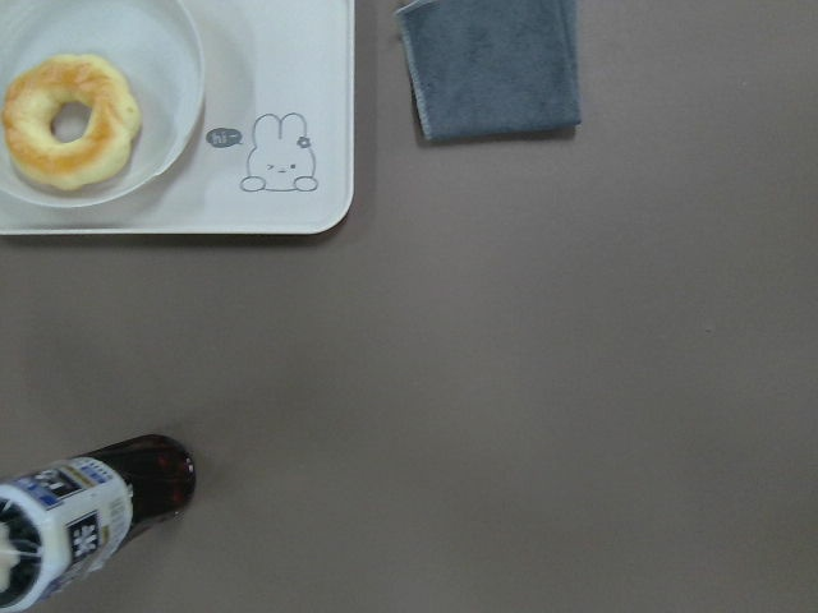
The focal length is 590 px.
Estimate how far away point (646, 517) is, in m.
0.430
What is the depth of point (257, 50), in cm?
46.9
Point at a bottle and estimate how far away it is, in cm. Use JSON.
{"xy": [69, 514], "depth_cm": 28.9}
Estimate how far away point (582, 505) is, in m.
0.432
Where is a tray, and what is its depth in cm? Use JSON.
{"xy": [279, 56], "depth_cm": 46.8}
